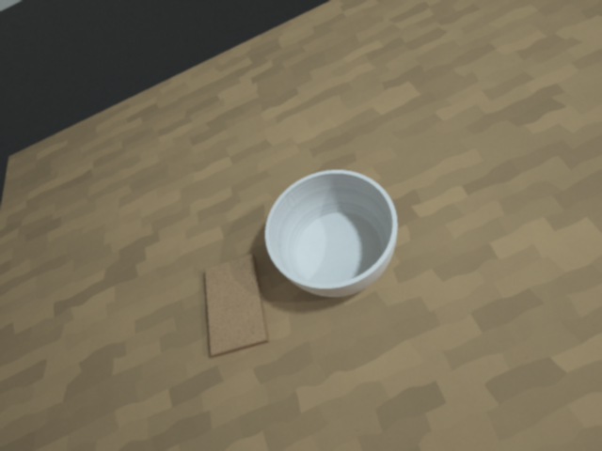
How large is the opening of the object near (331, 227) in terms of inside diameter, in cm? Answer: 9.8
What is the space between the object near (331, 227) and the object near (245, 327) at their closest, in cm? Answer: 3.1
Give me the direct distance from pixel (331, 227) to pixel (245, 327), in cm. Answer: 11.9
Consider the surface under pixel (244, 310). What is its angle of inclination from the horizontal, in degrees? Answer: 0
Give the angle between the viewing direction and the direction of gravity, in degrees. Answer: 31
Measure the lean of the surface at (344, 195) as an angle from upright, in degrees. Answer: 13
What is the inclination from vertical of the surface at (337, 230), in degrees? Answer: 90
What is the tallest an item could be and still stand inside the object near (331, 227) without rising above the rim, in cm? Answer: 5.0
